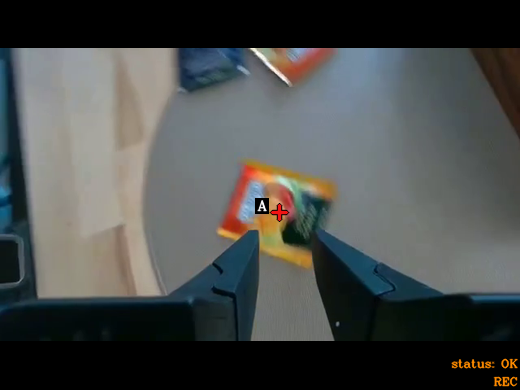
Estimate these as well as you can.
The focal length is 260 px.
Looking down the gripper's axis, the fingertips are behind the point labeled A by 9 cm.
